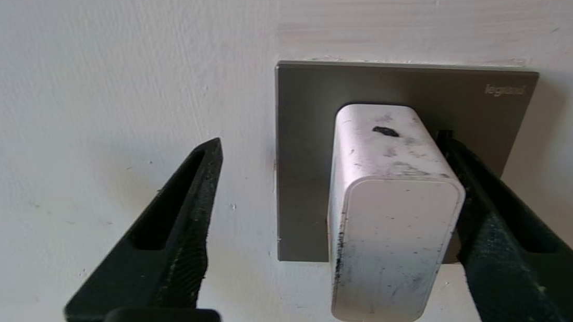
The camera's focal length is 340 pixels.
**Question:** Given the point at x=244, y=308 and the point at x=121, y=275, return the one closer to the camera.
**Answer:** The point at x=121, y=275

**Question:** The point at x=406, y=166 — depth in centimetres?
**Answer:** 8.4 centimetres

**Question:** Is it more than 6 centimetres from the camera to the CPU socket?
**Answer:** I can't tell, because I don't see any CPU socket.

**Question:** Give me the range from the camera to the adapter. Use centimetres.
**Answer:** 8.5 centimetres

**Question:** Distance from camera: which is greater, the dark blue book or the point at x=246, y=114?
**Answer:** I can't spot any dark blue book.

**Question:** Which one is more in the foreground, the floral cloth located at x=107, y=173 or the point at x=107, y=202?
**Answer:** The camera can't see the floral cloth from here.

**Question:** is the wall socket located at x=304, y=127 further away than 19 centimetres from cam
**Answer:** No

